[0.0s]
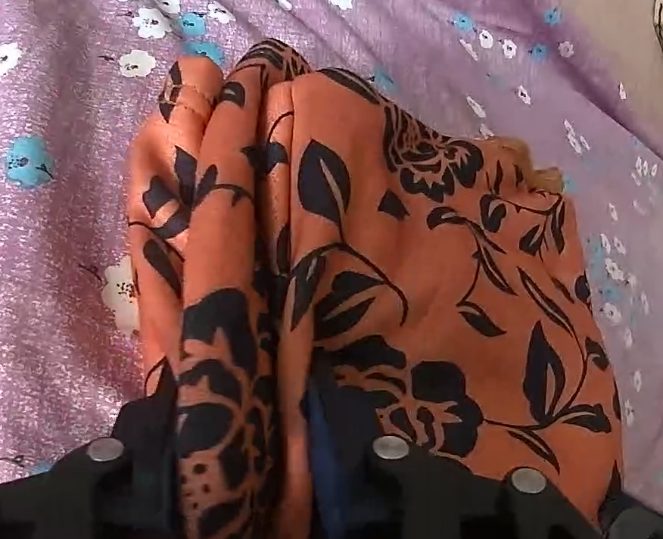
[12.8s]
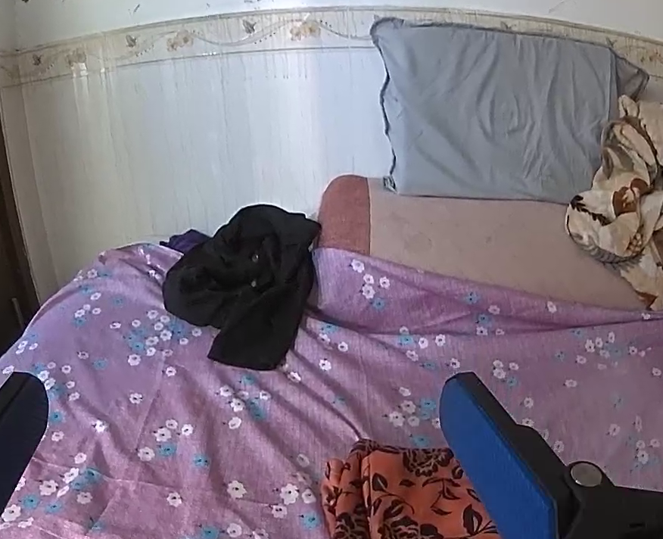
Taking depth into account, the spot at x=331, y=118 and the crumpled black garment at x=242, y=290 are 18.6 in apart.
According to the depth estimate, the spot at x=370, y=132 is 40.9 in from the camera.
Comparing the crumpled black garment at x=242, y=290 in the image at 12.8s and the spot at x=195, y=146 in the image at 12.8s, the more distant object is the spot at x=195, y=146 in the image at 12.8s.
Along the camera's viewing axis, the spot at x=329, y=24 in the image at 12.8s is 37.1 in out.
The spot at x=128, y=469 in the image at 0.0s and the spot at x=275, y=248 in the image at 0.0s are 2.7 in apart.
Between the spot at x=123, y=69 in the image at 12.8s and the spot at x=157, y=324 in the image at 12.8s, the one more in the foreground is the spot at x=157, y=324 in the image at 12.8s.
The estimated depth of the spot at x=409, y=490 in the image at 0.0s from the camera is 2.8 in.
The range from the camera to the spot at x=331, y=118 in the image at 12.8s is 40.6 in.
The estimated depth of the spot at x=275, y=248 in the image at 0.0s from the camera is 4.7 in.
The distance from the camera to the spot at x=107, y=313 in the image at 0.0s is 5.5 in.
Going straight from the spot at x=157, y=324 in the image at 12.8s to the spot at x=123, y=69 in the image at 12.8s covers 26.1 in.
